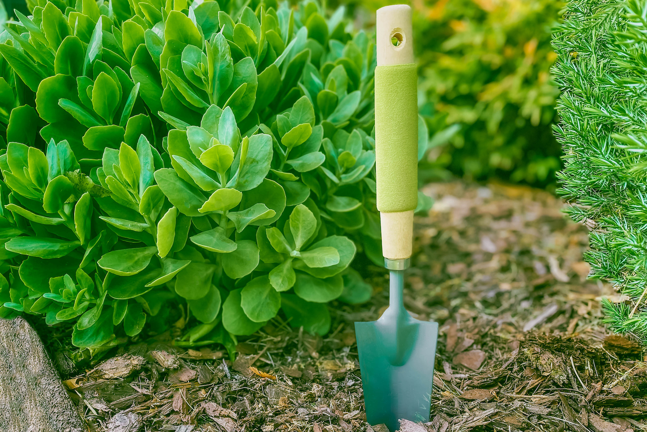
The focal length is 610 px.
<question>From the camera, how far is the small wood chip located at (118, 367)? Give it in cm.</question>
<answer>It's about 39.3 centimetres away.</answer>
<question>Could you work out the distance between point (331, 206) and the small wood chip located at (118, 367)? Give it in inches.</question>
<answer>I get 7.0 inches.</answer>
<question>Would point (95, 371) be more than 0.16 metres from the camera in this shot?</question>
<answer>yes</answer>
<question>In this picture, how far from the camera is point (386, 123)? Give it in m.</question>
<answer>Roughly 0.373 metres.</answer>
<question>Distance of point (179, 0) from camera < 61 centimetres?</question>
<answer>yes</answer>
